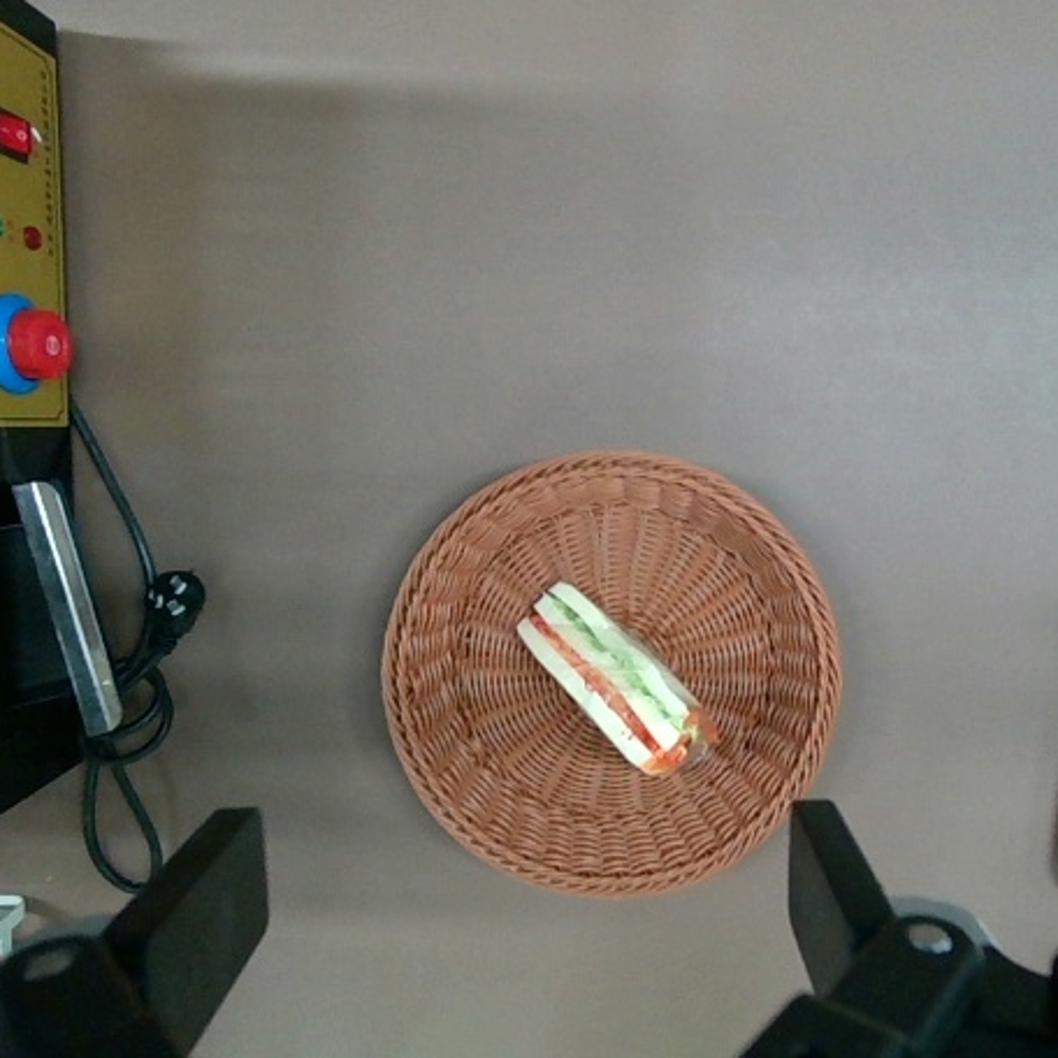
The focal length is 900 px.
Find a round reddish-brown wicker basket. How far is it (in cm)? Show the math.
Location: (479, 755)
Edge pixels: (381, 674), (841, 674)
Size in pixels = 841 − 381 = 460 px
Real size ≈ 29.5 cm
Depth = focal length × real size / size in pixels = 900 × 29.5 / 460 = 57.7 cm
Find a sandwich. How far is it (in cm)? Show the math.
Location: (620, 683)
Edge pixels: (535, 603), (693, 760)
Size in pixels = √((693 − 535)² + (760 − 603)²) = 223 px
Real size ≈ 14.5 cm
Depth = focal length × real size / size in pixels = 900 × 14.5 / 223 = 58.5 cm
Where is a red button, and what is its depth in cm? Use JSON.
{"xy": [26, 344], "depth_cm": 52.2}
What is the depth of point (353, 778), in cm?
63.3
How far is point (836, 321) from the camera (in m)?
0.62
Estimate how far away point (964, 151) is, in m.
0.61
